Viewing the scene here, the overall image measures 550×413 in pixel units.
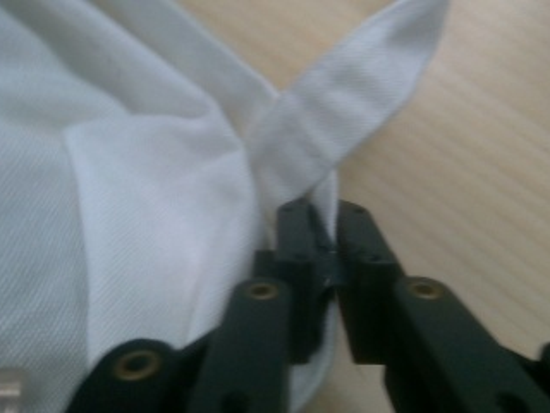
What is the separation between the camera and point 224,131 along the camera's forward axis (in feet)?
0.454

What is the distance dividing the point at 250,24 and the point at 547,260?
0.476 feet

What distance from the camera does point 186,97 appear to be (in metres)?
0.143

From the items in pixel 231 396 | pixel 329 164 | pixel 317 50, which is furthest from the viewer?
pixel 317 50

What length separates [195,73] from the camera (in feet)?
0.474

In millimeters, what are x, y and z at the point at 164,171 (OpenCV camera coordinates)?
(-38, -12, 131)

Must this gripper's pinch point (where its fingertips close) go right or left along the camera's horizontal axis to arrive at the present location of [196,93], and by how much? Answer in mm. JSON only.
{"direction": "left", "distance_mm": 41}

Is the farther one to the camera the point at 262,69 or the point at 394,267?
the point at 262,69

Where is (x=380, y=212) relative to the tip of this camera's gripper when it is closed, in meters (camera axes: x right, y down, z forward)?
(0.025, -0.004, 0.017)

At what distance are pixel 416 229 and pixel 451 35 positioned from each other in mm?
99

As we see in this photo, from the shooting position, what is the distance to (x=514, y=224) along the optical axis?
13.2 cm

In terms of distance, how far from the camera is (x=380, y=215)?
0.129 meters

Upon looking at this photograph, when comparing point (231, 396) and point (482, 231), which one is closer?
point (231, 396)

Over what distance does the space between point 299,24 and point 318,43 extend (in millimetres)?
12

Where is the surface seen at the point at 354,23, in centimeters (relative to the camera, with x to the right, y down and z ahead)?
(3.5, -8.0, 16.2)

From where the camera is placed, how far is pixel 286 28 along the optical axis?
6.16 inches

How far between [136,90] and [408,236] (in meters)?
0.115

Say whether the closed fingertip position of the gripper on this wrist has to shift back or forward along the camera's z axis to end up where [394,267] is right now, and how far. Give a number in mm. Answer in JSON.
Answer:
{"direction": "back", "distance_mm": 39}

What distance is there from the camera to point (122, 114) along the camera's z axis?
0.472 ft

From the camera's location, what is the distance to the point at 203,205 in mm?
124

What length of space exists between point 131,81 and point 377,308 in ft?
0.406

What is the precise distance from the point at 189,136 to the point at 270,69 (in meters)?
0.040

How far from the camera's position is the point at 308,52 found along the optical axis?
15.3 centimetres

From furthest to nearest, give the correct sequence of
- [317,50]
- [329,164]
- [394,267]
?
[317,50], [329,164], [394,267]

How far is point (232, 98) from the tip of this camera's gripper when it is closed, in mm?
61

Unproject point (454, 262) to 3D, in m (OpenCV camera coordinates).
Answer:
(0.061, 0.019, 0.125)

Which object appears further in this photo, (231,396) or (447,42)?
(447,42)
